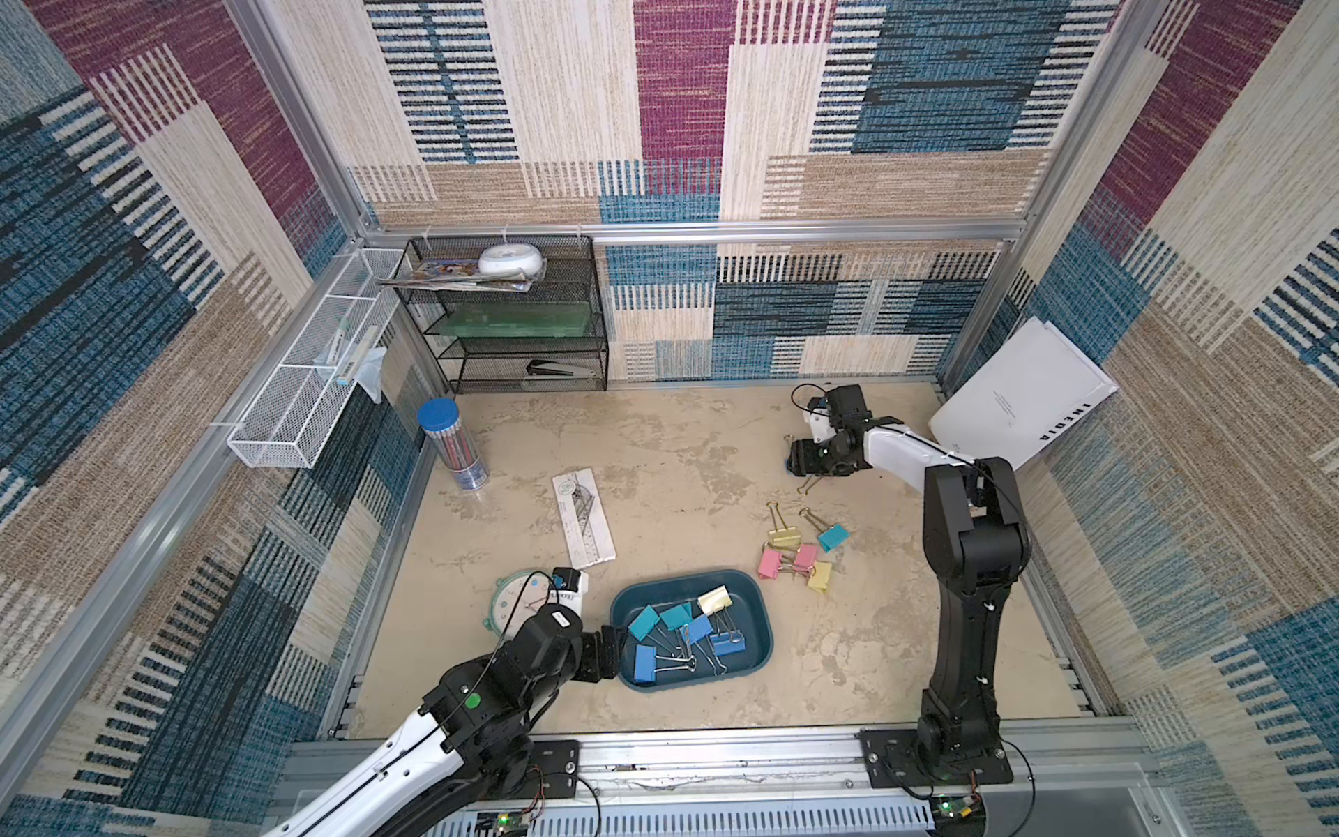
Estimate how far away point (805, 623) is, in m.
0.89
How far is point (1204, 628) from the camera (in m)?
0.67
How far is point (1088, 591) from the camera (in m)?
0.86
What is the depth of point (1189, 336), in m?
0.68
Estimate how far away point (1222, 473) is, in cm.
64.4
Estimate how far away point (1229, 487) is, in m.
0.64
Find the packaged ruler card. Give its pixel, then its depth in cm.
(590, 542), 97.2 cm
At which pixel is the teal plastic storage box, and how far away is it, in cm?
(676, 629), 85.7 cm
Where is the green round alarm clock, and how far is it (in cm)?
(514, 596), 89.1 cm
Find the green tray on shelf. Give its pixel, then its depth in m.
(557, 318), 1.079 m
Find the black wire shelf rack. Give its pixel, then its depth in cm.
(503, 314), 105.9 cm
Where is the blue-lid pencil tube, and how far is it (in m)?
(441, 418), 0.915 m
